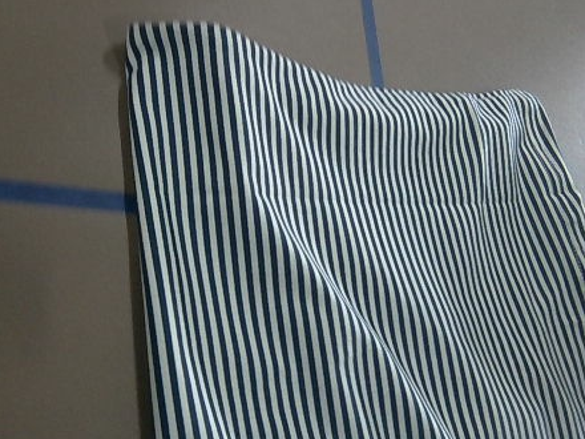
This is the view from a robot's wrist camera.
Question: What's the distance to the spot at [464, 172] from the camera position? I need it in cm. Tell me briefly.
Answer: The depth is 39.1cm.

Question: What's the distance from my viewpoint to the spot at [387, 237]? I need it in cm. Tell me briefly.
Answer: Roughly 34.4cm.

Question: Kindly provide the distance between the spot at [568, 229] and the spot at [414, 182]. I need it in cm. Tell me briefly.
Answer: That's roughly 13.0cm.

